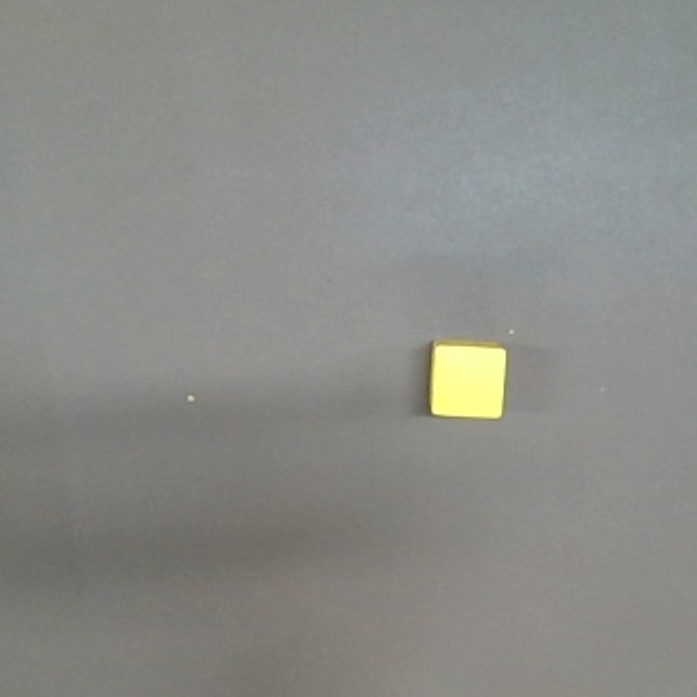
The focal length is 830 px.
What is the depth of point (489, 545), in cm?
65.5
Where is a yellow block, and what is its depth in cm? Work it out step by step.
Location: (464, 370)
Edges: (468, 343), (468, 417)
Size in the image = 417 - 343 = 74 px
True size ≈ 5.2 cm
Distance from the camera = focal length * true size / size in the image = 830 * 5.2 / 74 = 58.3 cm
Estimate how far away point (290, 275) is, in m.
0.609
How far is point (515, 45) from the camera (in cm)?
56.7
